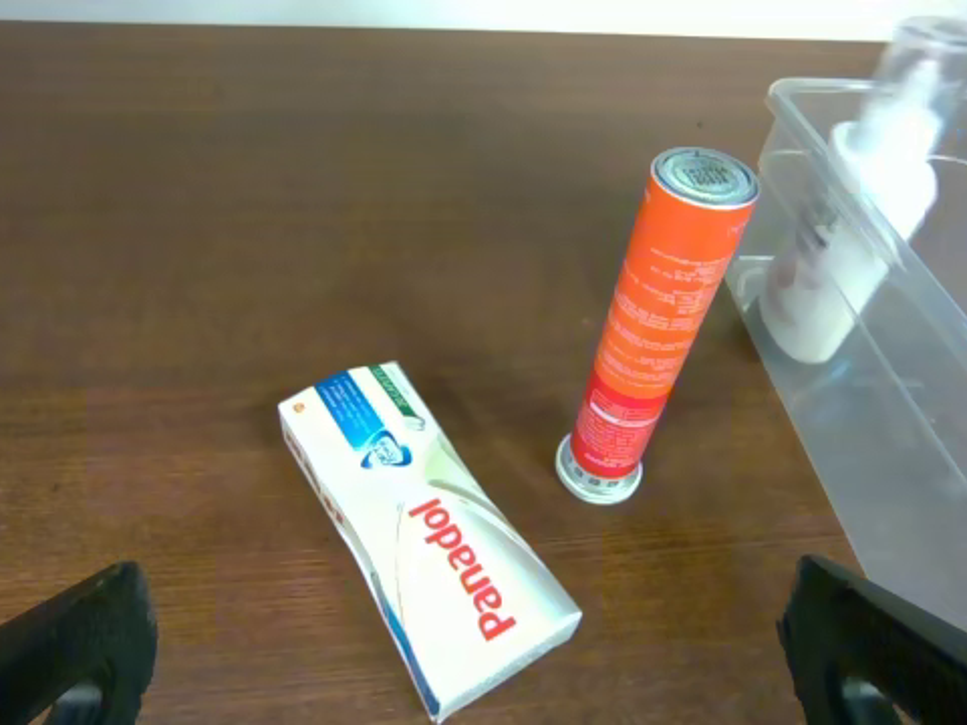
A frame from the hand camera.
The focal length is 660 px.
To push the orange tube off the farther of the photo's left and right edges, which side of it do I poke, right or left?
right
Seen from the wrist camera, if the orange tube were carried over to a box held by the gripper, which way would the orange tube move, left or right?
left
